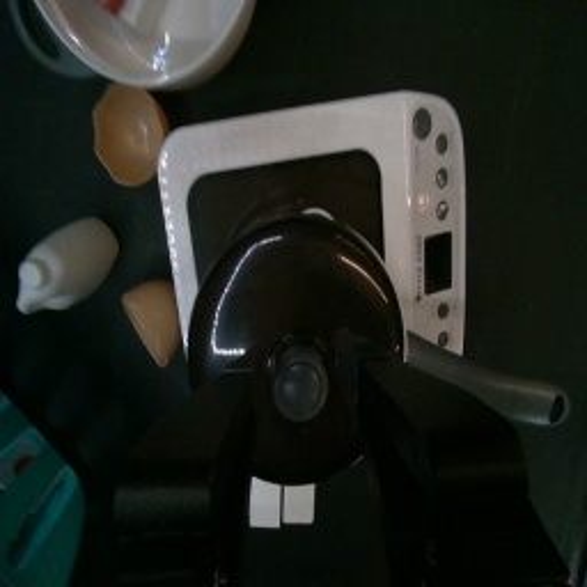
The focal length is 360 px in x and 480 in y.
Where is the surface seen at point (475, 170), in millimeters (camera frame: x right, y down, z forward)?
(139, -72, 275)

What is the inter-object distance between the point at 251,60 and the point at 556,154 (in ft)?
0.778

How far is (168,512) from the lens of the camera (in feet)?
0.226

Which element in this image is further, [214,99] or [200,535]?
[214,99]

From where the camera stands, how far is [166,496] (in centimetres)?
6.9

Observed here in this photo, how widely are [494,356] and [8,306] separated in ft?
1.358

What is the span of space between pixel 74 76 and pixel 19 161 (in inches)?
2.78

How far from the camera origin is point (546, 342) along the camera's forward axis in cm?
30.1

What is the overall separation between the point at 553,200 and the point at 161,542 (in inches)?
12.74

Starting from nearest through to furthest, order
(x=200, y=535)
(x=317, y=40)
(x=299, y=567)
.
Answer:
(x=200, y=535) → (x=317, y=40) → (x=299, y=567)

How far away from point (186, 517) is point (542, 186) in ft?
1.027

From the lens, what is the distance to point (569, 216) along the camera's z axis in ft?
0.922

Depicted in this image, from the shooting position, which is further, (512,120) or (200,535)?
(512,120)

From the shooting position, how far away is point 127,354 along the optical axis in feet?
1.011

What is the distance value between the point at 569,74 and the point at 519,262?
0.107 meters

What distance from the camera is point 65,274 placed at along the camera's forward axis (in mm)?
240

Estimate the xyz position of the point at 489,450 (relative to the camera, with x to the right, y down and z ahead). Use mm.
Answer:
(39, 23, 72)

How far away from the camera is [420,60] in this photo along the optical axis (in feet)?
0.856

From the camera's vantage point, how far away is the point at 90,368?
31.2cm

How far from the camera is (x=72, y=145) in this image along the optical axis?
0.276m

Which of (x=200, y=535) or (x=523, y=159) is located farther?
(x=523, y=159)

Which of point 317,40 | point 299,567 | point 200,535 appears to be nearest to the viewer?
point 200,535

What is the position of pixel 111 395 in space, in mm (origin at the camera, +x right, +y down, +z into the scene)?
(-163, 66, 317)
